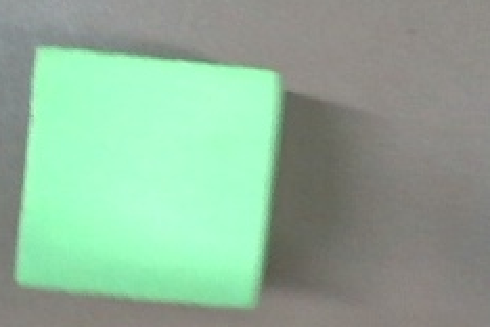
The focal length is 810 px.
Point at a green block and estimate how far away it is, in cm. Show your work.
Location: (149, 175)
Edge pixels: (26, 165), (274, 192)
Size in pixels = sqrt((274 - 26)^2 + (192 - 165)^2) = 249 px
True size ≈ 6.1 cm
Depth = focal length * true size / size in pixels = 810 * 6.1 / 249 = 19.8 cm
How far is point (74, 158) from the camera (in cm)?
19.8
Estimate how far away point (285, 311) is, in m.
0.27
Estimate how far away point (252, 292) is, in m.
0.20
